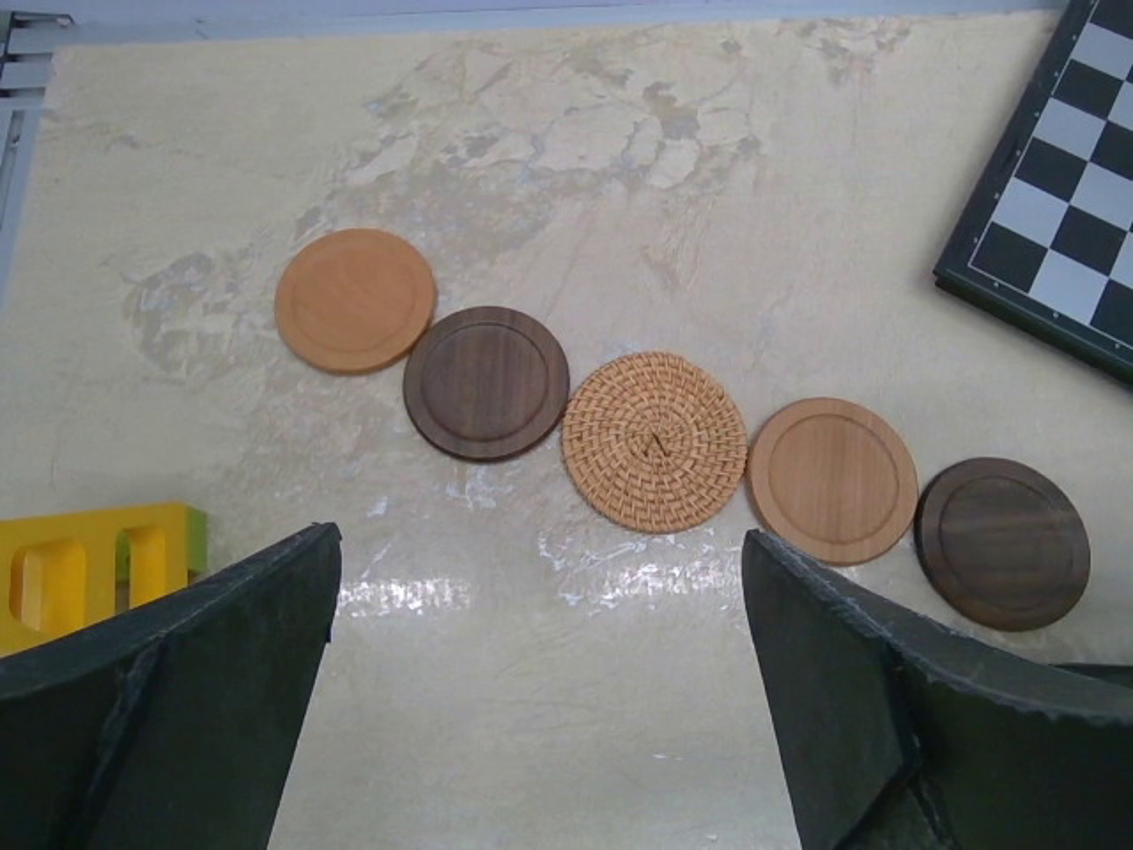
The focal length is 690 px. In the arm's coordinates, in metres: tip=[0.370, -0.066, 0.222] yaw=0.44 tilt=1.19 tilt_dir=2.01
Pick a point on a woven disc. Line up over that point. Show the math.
Woven disc: at (655, 441)
Spot straight below the gripper: (557, 622)
Gap right in the image ≈ 0.051 m
Gap up in the image ≈ 0.091 m
Image right, in the arm's axes = (cos(yaw), sin(yaw)) = (cos(0.44), sin(0.44)) = (0.905, 0.426)
Image up, in the arm's axes = (-sin(yaw), cos(yaw)) = (-0.426, 0.905)
Move = gap right × image right + gap up × image up = 0.051 × (0.905, 0.426) + 0.091 × (-0.426, 0.905) = (0.007, 0.104) m
Goal = tip + move = (0.370, -0.066) + (0.007, 0.104) = (0.377, 0.038) m
Length of the move = √(0.007² + 0.104²) = 0.104 m
Lined up before moving (within 0.02 m)? 0.104 ≥ 0.02, so no
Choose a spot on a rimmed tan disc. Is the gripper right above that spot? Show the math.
Rimmed tan disc: at (832, 473)
Spot straight below the gripper: (557, 622)
Gap right in the image ≈ 0.145 m
Gap up in the image ≈ 0.075 m
Image right, in the arm's axes = (cos(yaw), sin(yaw)) = (cos(0.44), sin(0.44)) = (0.905, 0.426)
Image up, in the arm's axes = (-sin(yaw), cos(yaw)) = (-0.426, 0.905)
Move = gap right × image right + gap up × image up = 0.145 × (0.905, 0.426) + 0.075 × (-0.426, 0.905) = (0.099, 0.130) m
Goal = tip + move = (0.370, -0.066) + (0.099, 0.130) = (0.469, 0.064) m
Length of the move = √(0.099² + 0.130²) = 0.163 m
Lined up (within 0.02 m)? 0.163 ≥ 0.02, so no
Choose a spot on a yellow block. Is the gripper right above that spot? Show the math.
Yellow block: at (57, 558)
Spot straight below the gripper: (557, 622)
Gap right in the image ≈ -0.183 m
Gap up in the image ≈ 0.013 m
Image right, in the arm's axes = (cos(yaw), sin(yaw)) = (cos(0.44), sin(0.44)) = (0.905, 0.426)
Image up, in the arm's axes = (-sin(yaw), cos(yaw)) = (-0.426, 0.905)
Move = gap right × image right + gap up × image up = -0.183 × (0.905, 0.426) + 0.013 × (-0.426, 0.905) = (-0.171, -0.066) m
Goal = tip + move = (0.370, -0.066) + (-0.171, -0.066) = (0.199, -0.132) m
Length of the move = √((-0.171)² + (-0.066)²) = 0.183 m
Lined up (within 0.02 m)? 0.183 ≥ 0.02, so no
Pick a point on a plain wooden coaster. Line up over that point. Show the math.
Plain wooden coaster: at (1001, 535)
Spot straight below the gripper: (557, 622)
Gap right in the image ≈ 0.229 m
Gap up in the image ≈ 0.041 m
Image right, in the arm's axes = (cos(yaw), sin(yaw)) = (cos(0.44), sin(0.44)) = (0.905, 0.426)
Image up, in the arm's axes = (-sin(yaw), cos(yaw)) = (-0.426, 0.905)
Move = gap right × image right + gap up × image up = 0.229 × (0.905, 0.426) + 0.041 × (-0.426, 0.905) = (0.190, 0.135) m
Goal = tip + move = (0.370, -0.066) + (0.190, 0.135) = (0.560, 0.069) m
Length of the move = √(0.190² + 0.135²) = 0.233 m
Lined up before moving (within 0.02 m)? 0.233 ≥ 0.02, so no
